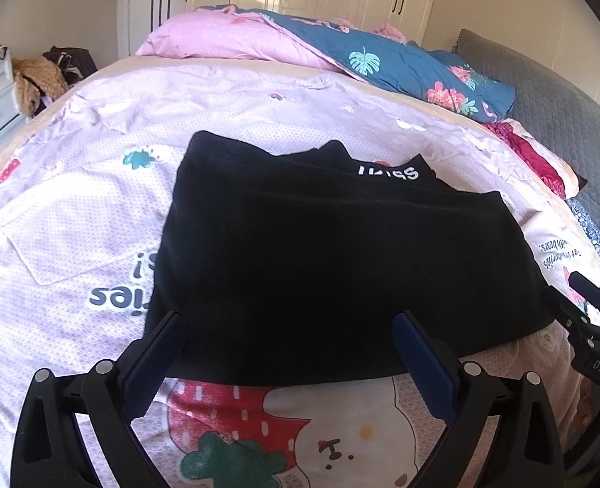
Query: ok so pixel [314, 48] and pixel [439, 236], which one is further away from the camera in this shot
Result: pixel [314, 48]
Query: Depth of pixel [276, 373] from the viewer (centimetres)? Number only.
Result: 13.3
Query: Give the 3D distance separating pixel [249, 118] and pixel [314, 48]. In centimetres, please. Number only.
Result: 68.9
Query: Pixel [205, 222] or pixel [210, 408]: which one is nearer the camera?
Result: pixel [210, 408]
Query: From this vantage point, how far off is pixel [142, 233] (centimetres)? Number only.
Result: 18.4
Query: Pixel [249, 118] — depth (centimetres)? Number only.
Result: 33.8
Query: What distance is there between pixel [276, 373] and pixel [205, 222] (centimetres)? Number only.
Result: 11.5
